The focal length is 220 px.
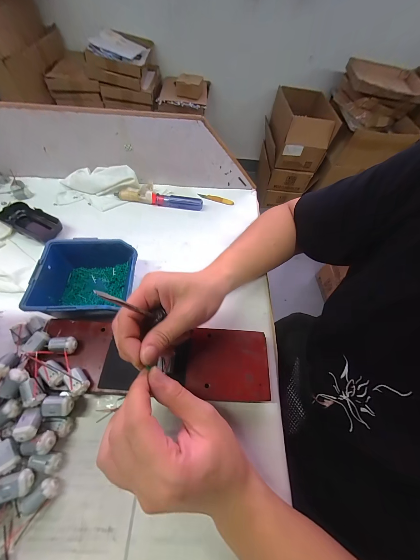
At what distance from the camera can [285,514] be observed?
18.1cm

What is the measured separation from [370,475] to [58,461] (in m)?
0.387

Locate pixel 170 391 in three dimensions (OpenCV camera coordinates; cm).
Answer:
(-3.3, 9.5, 18.5)

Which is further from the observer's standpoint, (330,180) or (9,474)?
(330,180)

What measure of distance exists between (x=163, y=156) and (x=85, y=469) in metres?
0.496

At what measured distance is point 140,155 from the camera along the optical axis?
1.431ft

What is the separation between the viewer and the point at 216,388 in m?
0.258

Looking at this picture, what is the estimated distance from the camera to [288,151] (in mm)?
1321

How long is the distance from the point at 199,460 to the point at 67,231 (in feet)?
1.382

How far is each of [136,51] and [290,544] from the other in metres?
1.801

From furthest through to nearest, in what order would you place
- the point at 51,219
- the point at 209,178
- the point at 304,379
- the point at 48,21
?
the point at 48,21, the point at 209,178, the point at 51,219, the point at 304,379

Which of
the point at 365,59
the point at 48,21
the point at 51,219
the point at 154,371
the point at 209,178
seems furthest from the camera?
the point at 365,59

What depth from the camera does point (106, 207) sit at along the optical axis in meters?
0.440

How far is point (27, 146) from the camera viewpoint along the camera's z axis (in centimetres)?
42.4

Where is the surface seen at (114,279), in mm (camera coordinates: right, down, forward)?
(-150, 0, 341)

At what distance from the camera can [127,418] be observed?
0.532 ft

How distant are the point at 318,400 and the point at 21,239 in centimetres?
54.6

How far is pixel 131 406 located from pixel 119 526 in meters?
0.151

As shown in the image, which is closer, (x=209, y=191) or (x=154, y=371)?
(x=154, y=371)

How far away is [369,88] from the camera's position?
4.072 feet

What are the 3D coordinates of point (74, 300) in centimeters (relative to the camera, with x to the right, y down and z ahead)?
(-20.4, 3.1, 32.6)

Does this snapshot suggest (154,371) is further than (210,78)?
No

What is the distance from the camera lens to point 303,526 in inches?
7.34
